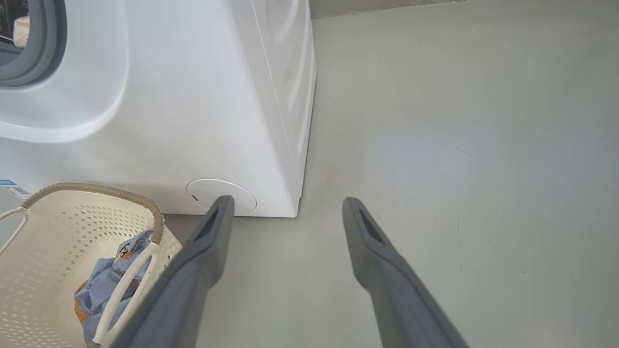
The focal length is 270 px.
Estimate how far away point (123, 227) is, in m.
0.47
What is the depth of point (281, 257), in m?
0.42
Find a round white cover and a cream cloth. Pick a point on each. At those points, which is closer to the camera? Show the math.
Round white cover: at (215, 186), depth: about 38.6 cm
Cream cloth: at (20, 32), depth: about 33.2 cm
Compare the depths: 33.2 < 38.6
Closer: cream cloth
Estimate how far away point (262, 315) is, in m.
0.37
